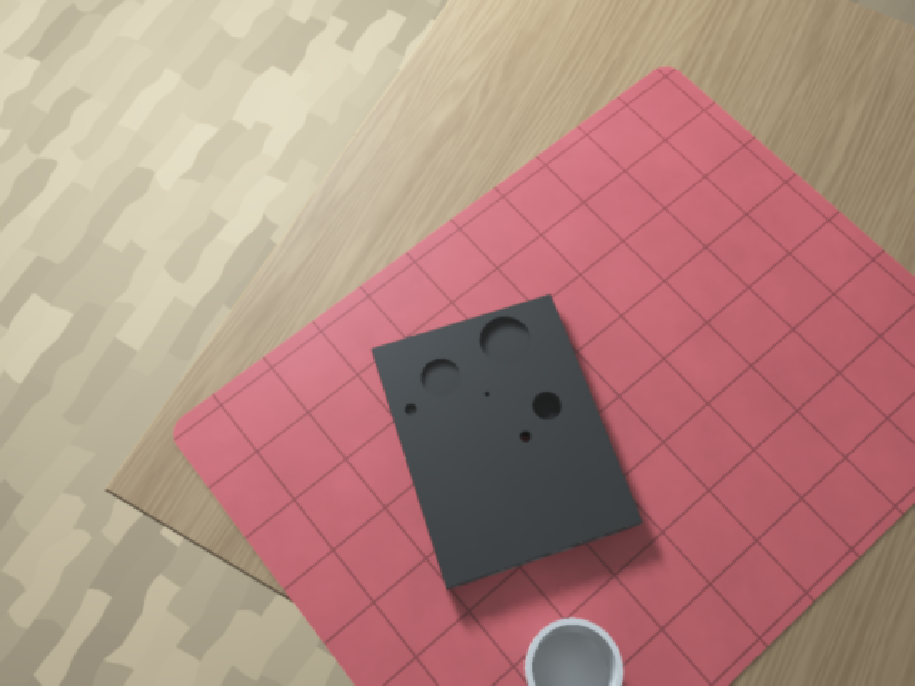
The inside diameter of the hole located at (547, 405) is 2.4 cm.
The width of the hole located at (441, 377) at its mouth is 3.2 cm.
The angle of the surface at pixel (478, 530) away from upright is 90°.
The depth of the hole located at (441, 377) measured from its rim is 0.3 cm.
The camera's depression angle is 68°.
